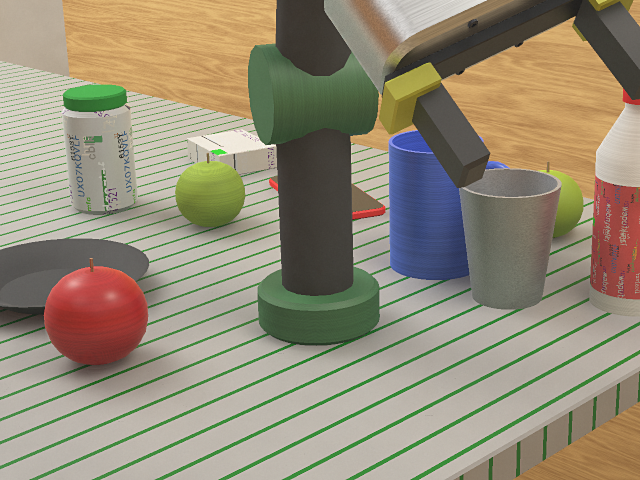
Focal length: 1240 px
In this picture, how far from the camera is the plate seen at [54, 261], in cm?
Somewhere near 113.3 cm.

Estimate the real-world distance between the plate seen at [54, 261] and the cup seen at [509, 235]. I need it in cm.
approx 42.1 cm

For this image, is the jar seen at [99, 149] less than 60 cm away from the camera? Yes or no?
no

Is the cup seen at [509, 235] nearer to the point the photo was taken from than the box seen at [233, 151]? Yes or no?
yes

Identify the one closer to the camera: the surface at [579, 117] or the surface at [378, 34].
Pretty sure it's the surface at [378, 34].

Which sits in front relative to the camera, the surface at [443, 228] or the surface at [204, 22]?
Going with the surface at [443, 228].

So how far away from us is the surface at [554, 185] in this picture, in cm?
Its depth is about 101.7 cm.

